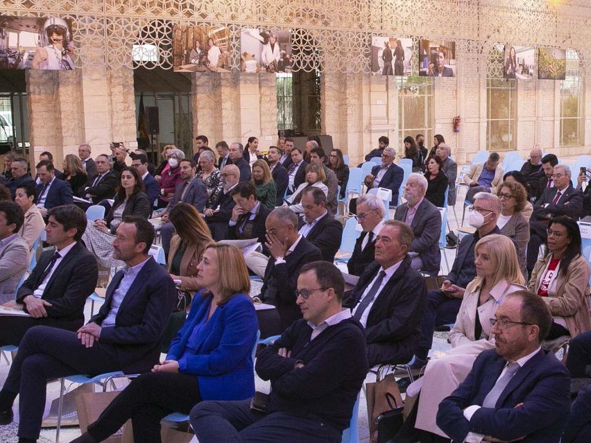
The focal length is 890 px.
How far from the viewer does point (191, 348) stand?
4397 millimetres

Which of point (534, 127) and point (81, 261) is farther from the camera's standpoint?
point (534, 127)

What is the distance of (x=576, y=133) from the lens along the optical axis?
23.7 m

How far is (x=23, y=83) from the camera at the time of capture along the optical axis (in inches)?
625

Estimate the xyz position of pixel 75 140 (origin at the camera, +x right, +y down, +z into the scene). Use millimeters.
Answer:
(-3540, -1323, 15588)

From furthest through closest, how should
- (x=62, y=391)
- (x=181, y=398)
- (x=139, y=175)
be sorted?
(x=139, y=175)
(x=62, y=391)
(x=181, y=398)

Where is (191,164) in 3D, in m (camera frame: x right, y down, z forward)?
(-1.31, -0.73, 11.97)

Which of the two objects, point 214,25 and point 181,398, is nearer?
point 181,398

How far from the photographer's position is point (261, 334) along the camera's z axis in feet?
18.7

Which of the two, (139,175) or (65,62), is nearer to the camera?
(139,175)

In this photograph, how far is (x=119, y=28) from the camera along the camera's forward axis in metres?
15.4

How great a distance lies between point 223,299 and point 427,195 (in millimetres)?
7581

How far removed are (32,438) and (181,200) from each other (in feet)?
18.9

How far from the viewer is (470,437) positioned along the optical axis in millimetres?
3312

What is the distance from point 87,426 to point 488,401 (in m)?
2.30

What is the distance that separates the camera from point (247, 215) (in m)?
8.48

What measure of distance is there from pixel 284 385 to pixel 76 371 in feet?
5.34

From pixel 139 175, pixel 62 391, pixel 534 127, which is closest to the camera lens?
pixel 62 391

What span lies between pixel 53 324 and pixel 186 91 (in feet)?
40.7

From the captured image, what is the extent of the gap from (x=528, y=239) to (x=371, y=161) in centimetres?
716

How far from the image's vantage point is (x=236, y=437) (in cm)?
370

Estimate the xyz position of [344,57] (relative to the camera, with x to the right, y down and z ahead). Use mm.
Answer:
(1023, -3321, 18326)

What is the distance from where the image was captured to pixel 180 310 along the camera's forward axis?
229 inches
